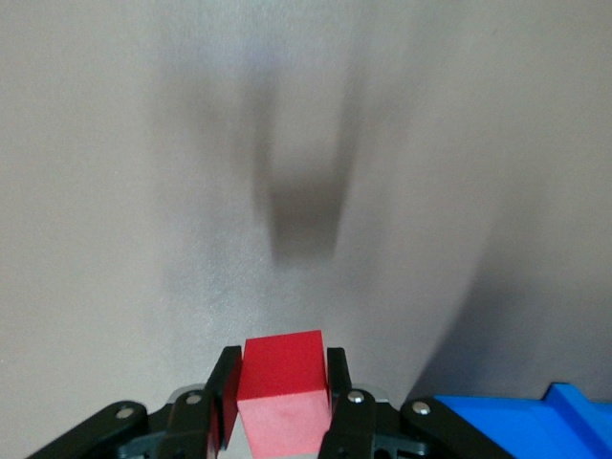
camera proximity point (x=45, y=410) vs point (x=212, y=213): Point (x=212, y=213).
point (x=174, y=365) depth from viewpoint: 0.251 m.
nearer of point (x=267, y=262) and point (x=236, y=126): Point (x=236, y=126).
depth of point (x=518, y=425): 0.269 m.
point (x=215, y=121) camera distance: 0.189 m.
